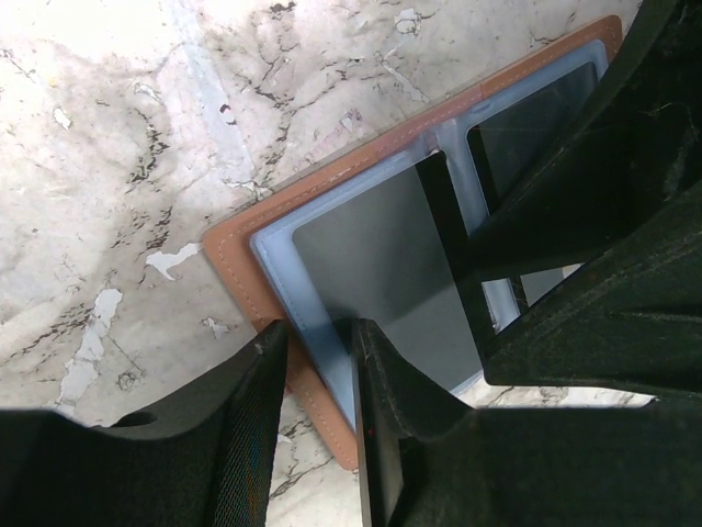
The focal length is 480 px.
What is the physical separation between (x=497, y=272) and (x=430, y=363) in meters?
0.041

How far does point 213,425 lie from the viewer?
68 mm

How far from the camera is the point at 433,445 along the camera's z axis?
4.3 centimetres

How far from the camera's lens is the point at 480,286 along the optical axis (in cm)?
17.3

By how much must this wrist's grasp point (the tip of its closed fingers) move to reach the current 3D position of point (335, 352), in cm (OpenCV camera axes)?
(0.5, 1.0, 1.1)

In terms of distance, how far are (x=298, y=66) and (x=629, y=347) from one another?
0.373 feet

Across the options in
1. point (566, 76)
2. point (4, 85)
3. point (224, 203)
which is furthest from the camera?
point (566, 76)

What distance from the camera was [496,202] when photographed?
16.6 centimetres

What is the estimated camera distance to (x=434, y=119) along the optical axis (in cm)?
15.3

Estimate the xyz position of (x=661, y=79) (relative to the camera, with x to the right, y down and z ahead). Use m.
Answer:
(0.084, -0.050, 0.130)

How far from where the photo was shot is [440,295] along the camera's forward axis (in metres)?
0.168

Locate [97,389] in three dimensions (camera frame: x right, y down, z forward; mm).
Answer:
(-75, 37, 137)

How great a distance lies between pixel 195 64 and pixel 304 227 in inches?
2.09

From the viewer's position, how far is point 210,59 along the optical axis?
125 mm

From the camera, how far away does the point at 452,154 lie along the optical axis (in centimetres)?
15.6

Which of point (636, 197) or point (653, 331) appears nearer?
point (653, 331)

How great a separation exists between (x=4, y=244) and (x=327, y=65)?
3.87 inches

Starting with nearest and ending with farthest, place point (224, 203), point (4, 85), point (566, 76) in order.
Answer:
1. point (4, 85)
2. point (224, 203)
3. point (566, 76)

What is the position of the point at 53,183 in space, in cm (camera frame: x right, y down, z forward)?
(-7.5, -2.0, 11.8)

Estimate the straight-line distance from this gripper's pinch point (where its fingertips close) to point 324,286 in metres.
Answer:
0.014

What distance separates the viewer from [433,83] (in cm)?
15.3

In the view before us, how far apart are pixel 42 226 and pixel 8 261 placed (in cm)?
1.2

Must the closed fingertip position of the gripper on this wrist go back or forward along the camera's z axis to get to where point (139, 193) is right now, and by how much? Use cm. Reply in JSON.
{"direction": "back", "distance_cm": 2.2}

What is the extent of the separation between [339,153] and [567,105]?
3.34 inches

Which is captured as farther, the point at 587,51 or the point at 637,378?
the point at 587,51

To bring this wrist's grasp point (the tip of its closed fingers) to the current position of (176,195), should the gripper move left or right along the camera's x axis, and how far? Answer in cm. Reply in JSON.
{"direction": "left", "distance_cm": 3.9}

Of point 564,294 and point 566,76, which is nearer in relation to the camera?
point 564,294
